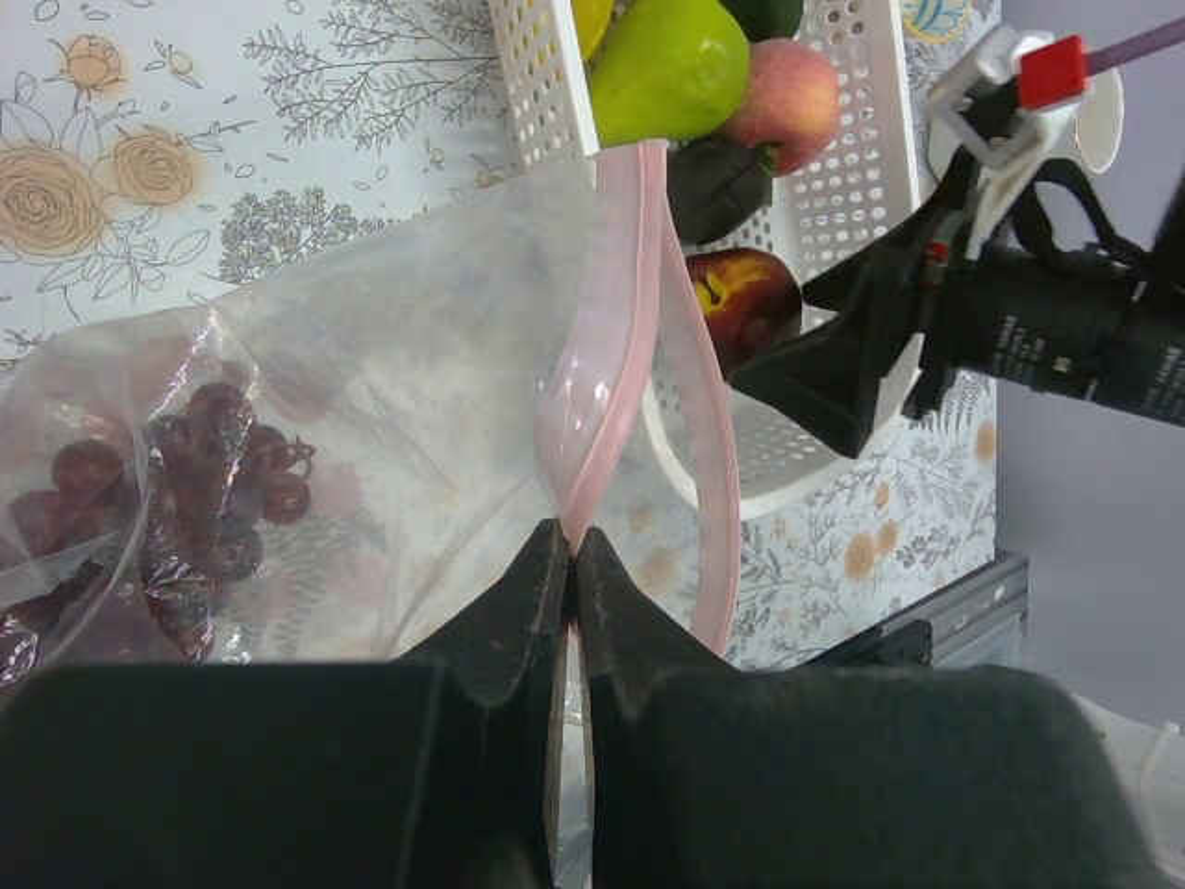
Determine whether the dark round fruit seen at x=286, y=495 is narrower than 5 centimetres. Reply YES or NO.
YES
